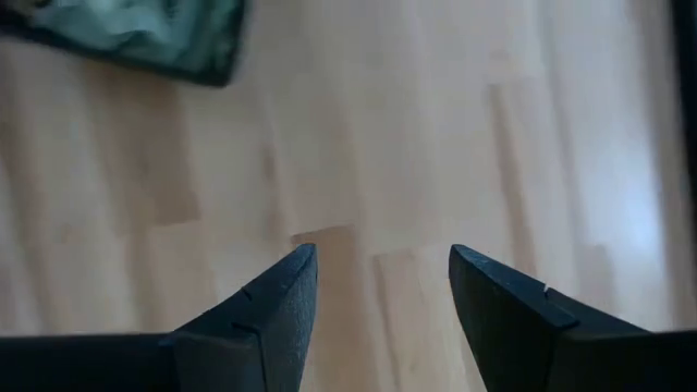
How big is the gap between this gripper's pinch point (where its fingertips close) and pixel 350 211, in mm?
97

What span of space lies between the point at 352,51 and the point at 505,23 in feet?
0.333

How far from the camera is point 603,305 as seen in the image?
23.9 centimetres

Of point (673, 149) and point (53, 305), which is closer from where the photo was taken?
point (53, 305)

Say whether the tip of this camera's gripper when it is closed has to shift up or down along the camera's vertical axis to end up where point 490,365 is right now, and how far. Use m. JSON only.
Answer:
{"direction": "down", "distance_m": 0.020}

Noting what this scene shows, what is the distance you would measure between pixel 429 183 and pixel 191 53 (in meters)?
0.143

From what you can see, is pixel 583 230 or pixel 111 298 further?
pixel 583 230

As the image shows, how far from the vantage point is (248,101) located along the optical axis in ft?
0.635

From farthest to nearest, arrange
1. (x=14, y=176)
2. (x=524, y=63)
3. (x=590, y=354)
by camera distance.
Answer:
(x=524, y=63) → (x=14, y=176) → (x=590, y=354)

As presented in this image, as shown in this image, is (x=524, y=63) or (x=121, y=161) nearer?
(x=121, y=161)

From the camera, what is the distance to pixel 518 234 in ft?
0.742

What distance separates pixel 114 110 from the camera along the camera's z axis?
0.594ft

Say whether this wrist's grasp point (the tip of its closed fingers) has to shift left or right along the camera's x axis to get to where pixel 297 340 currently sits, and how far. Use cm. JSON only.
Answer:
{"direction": "left", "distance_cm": 2.3}

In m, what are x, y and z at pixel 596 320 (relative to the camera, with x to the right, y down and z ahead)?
(0.043, 0.022, 0.061)

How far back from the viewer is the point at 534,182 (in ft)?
0.745

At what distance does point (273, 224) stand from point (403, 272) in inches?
3.21

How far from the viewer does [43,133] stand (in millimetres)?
175

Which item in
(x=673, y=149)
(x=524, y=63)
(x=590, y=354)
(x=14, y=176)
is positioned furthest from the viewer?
(x=673, y=149)

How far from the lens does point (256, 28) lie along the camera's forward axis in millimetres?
193

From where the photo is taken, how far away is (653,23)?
24.1 centimetres

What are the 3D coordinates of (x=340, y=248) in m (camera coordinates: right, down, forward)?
(-0.007, 0.030, 0.205)

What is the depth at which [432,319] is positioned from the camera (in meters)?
0.217

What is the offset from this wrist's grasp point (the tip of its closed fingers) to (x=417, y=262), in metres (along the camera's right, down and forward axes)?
(0.029, 0.021, 0.105)

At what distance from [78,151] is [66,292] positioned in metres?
0.072

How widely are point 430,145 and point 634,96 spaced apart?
0.502ft

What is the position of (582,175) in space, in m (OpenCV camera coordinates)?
(0.153, -0.014, 0.234)

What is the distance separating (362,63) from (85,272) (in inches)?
7.33
